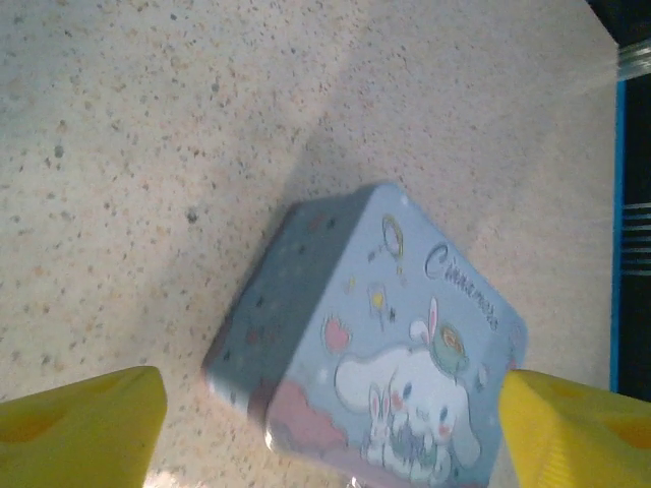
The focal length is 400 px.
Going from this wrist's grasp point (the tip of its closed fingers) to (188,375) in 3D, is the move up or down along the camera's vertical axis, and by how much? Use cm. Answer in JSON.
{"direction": "down", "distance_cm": 3.4}

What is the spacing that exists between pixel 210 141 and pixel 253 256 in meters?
0.068

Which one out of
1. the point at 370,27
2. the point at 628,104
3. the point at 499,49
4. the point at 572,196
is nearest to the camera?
the point at 370,27

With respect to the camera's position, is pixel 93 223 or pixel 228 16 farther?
pixel 228 16

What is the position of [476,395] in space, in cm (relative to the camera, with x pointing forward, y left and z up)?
(23.2, -8.9, -9.0)

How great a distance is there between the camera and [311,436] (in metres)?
0.159

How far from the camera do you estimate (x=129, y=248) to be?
18.8cm

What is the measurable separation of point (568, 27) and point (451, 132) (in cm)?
33.2

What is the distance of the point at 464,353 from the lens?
0.225 metres

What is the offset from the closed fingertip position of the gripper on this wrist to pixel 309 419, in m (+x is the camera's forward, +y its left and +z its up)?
(0.066, 0.008, -0.037)

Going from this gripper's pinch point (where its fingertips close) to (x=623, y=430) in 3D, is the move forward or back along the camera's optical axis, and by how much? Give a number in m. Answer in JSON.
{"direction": "back", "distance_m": 0.023}

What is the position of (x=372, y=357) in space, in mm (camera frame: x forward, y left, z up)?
(181, -22, -52)

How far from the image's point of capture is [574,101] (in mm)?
528

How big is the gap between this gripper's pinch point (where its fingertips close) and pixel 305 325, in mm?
69

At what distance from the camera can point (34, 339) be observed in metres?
0.165

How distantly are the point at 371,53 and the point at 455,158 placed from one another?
121 millimetres

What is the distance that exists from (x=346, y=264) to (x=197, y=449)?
12.9 centimetres

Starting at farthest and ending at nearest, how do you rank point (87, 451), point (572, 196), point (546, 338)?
point (572, 196), point (546, 338), point (87, 451)

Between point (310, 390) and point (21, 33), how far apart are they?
192 mm

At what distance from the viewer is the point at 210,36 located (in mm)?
216

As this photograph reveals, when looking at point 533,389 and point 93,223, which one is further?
point 93,223

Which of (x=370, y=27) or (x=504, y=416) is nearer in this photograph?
(x=504, y=416)

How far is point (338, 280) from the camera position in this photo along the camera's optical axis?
17.0 centimetres

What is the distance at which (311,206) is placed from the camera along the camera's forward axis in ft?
0.735

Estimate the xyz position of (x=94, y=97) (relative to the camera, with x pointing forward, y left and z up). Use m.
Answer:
(0.181, 0.107, 0.067)

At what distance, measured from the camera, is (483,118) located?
1.263 ft

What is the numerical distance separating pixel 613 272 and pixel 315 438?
65.9cm
